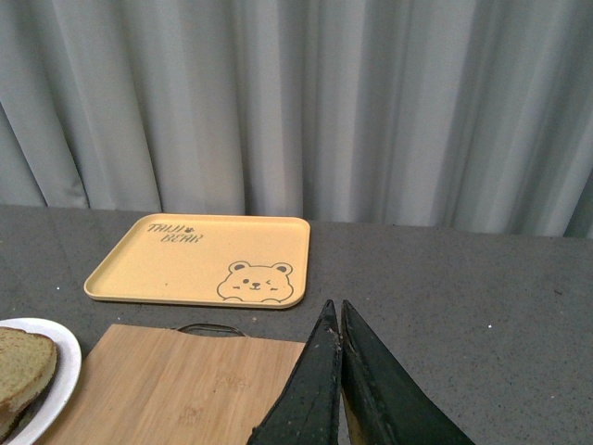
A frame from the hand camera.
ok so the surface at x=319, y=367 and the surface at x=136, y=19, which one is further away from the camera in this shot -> the surface at x=136, y=19
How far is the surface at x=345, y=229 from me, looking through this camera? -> 0.677 metres
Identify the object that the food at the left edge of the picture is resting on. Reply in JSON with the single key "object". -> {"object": "white plate"}
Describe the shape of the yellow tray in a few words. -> Rectangle with rounded corners
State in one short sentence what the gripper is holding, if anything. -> The gripper isn't holding anything.
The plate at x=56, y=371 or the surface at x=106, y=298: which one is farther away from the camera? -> the surface at x=106, y=298
